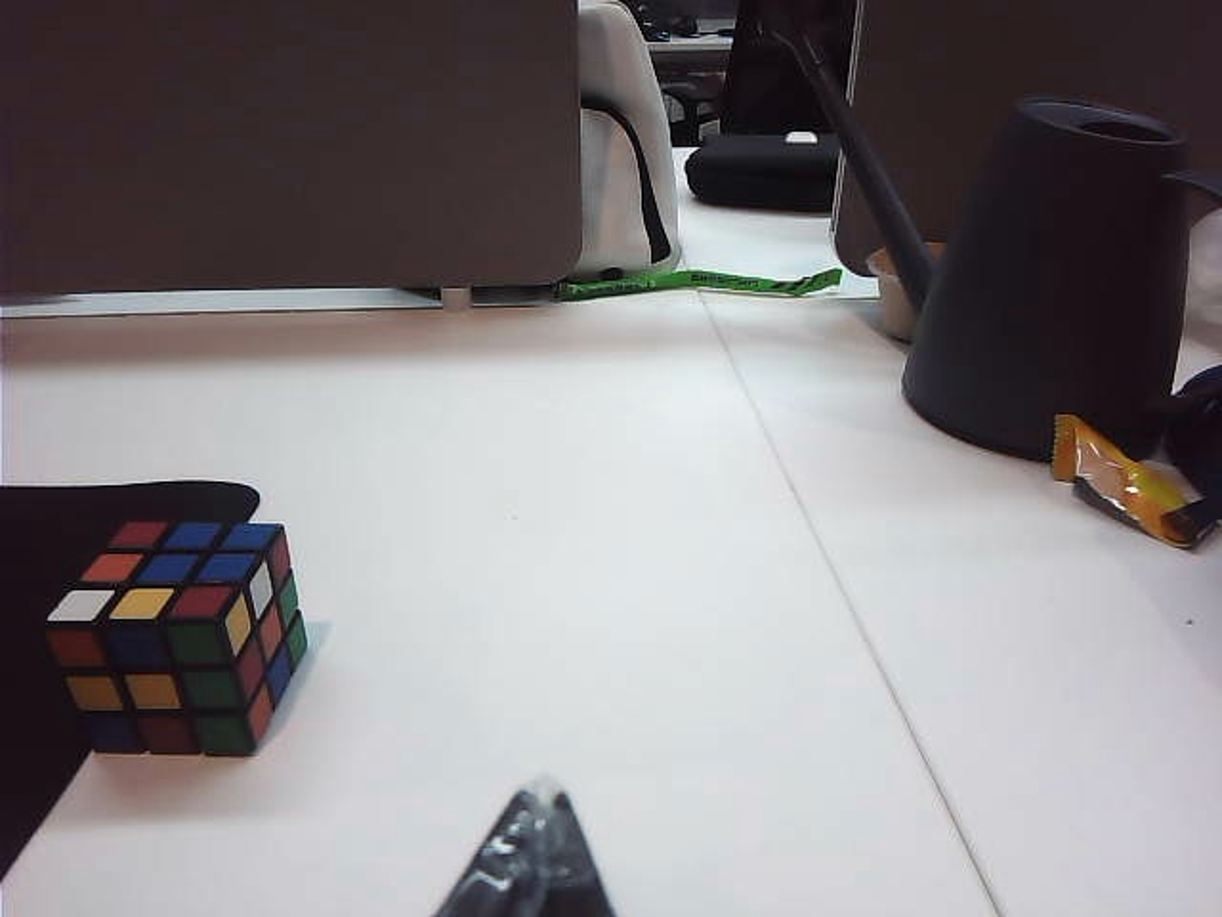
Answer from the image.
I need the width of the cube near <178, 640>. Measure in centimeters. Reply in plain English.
The true width of the cube near <178, 640> is 8.7 cm.
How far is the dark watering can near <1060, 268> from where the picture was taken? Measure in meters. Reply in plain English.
Seen from the camera, the dark watering can near <1060, 268> lies at a depth of 0.448 m.
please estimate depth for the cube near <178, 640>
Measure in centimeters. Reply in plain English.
Relative to the camera, the cube near <178, 640> sits at a depth of 27.4 cm.
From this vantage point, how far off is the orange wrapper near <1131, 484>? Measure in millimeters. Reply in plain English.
The camera sees the orange wrapper near <1131, 484> at a depth of 437 mm.
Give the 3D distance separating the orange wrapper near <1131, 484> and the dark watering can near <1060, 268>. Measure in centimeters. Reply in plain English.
The segment joining the orange wrapper near <1131, 484> and the dark watering can near <1060, 268> has a length of 11.5 cm.
